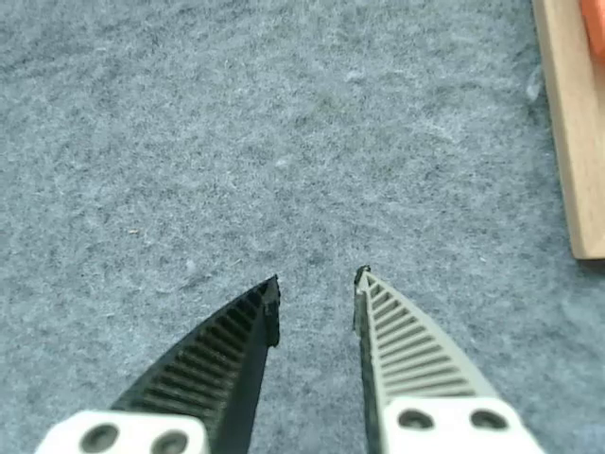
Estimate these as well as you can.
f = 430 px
The distance between the lens and the point at (25, 204) is 17.2 cm.
The point at (522, 385) sits 13.0 cm from the camera.
The point at (522, 385) and the point at (8, 21) are 23.9 cm apart.
The straight-line distance between the point at (25, 204) and the point at (532, 195) is 18.7 cm.
The estimated depth of the point at (175, 303) from the camera is 15.6 cm.
